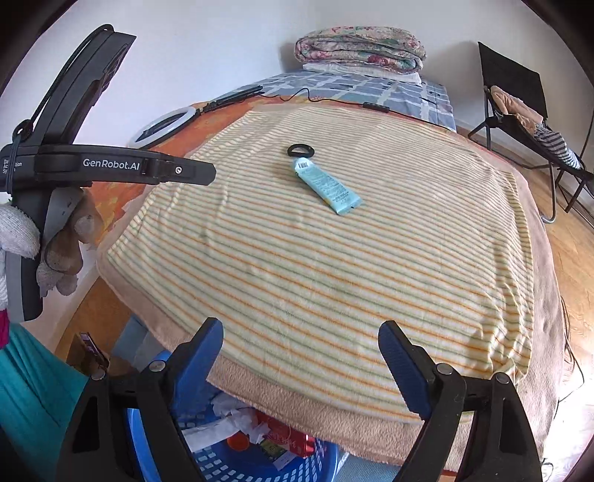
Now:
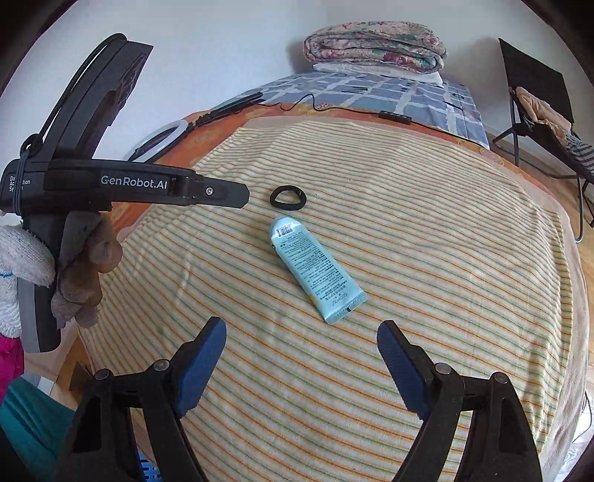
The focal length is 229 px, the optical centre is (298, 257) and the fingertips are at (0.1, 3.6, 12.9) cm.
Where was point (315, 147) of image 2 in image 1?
[315, 123]
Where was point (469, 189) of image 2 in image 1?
[432, 151]
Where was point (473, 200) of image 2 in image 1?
[435, 157]
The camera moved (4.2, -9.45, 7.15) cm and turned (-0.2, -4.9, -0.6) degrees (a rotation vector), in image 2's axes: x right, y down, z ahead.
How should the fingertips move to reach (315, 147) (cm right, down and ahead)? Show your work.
Same point in image 1: (315, 123)
Lens distortion: too large to triangulate
Depth by eye ≈ 30.2 cm
Right of the camera ≈ 2.4 cm
Down from the camera ≈ -16.0 cm
Offset = (right, down, depth) − fingertips = (2.4, -16.0, 30.2) − (0.1, 3.6, 12.9) = (2.3, -19.6, 17.3) cm
Between the fingers? no
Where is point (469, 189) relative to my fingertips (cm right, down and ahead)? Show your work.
Same point in image 1: (432, 151)
Lens distortion: too large to triangulate
Depth by eye ≈ 21.8 cm
Right of the camera ≈ 21.4 cm
Down from the camera ≈ -8.6 cm
Offset = (right, down, depth) − fingertips = (21.4, -8.6, 21.8) − (0.1, 3.6, 12.9) = (21.3, -12.2, 8.9) cm
Between the fingers? no
